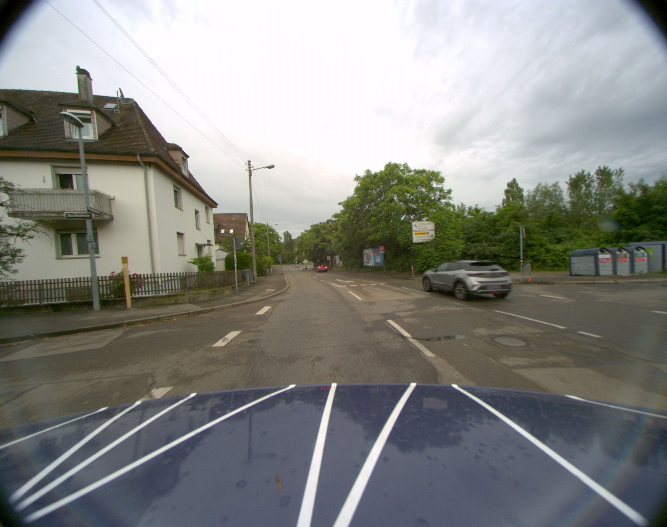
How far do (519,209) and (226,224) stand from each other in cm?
4241

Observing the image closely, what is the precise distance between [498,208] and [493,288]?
28448 mm

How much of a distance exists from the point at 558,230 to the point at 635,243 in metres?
7.13

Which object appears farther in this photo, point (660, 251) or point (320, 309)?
point (660, 251)

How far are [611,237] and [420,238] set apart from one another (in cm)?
1412

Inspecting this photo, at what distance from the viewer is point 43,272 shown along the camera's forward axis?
1067 centimetres

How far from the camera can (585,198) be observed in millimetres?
27091

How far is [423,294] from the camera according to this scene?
10.9 meters

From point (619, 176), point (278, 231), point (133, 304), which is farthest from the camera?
point (278, 231)

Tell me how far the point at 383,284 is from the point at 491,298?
9.02m

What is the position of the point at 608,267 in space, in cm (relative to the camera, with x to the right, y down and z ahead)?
(1585, 8, 1357)

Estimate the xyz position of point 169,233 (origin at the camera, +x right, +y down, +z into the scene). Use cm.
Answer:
(-917, -180, 1298)

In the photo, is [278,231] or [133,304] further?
[278,231]

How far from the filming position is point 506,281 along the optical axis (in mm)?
7130

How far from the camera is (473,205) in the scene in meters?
33.4

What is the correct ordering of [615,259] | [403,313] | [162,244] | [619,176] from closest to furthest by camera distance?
1. [403,313]
2. [162,244]
3. [615,259]
4. [619,176]

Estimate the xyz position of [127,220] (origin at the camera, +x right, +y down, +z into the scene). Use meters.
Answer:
(-10.03, -2.22, 11.32)

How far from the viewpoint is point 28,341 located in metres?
5.49

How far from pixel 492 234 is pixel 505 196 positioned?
18104mm

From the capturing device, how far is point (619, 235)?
18.0 meters

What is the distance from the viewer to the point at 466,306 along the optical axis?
320 inches

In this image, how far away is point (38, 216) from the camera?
973 cm

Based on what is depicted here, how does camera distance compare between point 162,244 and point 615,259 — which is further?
point 615,259
